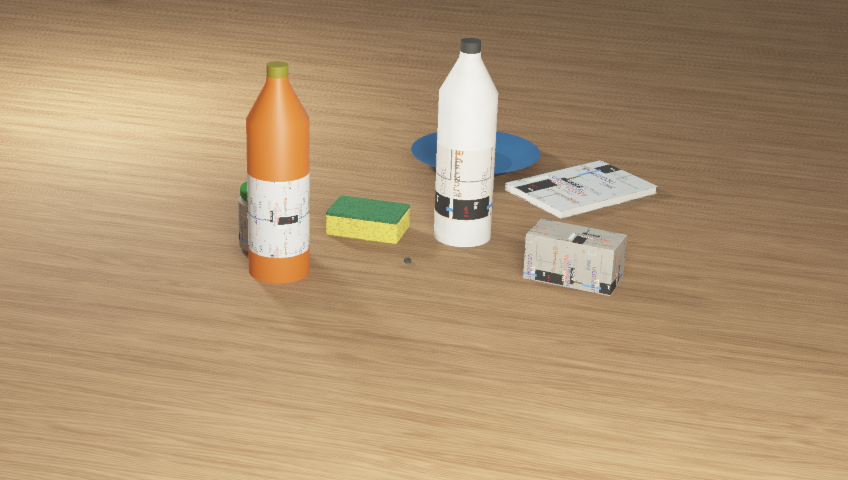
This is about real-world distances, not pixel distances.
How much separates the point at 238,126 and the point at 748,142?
942 mm

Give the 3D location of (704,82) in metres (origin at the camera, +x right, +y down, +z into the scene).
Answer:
(0.582, -0.327, 3.046)

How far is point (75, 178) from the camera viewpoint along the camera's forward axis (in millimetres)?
2442

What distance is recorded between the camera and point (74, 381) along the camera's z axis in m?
1.818

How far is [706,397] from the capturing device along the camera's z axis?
1.831m

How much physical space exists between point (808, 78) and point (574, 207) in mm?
974

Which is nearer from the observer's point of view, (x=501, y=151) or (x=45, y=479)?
(x=45, y=479)

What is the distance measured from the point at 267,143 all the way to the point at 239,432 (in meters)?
0.462

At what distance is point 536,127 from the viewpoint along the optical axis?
2.752 metres

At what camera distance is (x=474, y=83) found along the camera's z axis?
7.030 ft

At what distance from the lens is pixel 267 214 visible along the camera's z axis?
2054mm

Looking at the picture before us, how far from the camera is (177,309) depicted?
200.9 cm

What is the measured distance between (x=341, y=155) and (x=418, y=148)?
5.37 inches

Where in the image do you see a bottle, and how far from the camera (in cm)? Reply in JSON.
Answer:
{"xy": [278, 181], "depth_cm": 203.3}

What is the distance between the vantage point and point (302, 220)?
2.076m

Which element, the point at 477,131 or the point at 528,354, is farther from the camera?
the point at 477,131

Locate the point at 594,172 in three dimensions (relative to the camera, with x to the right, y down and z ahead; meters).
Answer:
(0.291, -0.115, 2.506)

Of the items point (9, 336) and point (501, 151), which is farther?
point (501, 151)

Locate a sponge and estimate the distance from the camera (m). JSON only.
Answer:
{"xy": [367, 219], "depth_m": 2.229}
